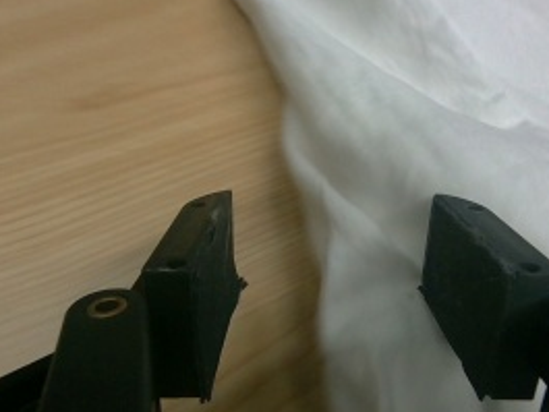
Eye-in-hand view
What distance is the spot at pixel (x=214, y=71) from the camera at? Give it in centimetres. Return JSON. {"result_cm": 16.4}
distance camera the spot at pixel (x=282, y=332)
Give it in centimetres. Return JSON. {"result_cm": 11.8}
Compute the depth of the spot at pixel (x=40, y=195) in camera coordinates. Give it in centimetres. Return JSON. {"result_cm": 13.7}
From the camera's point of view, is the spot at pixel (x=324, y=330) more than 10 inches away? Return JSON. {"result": false}
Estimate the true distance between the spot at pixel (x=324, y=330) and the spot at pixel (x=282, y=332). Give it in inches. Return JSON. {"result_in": 0.5}
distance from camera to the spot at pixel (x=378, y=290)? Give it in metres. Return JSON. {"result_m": 0.132}
